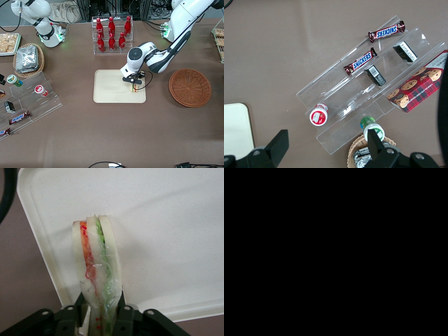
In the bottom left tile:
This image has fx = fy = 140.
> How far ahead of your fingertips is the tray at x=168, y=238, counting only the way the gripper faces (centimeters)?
3.5 centimeters
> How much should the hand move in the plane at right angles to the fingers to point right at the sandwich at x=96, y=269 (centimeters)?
0.4 centimeters to the left and 4.1 centimeters up
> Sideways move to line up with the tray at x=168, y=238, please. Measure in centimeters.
8.9 centimeters to the right
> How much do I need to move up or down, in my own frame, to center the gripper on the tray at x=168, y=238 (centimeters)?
6.9 centimeters up
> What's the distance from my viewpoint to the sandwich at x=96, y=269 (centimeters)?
13.5 centimeters
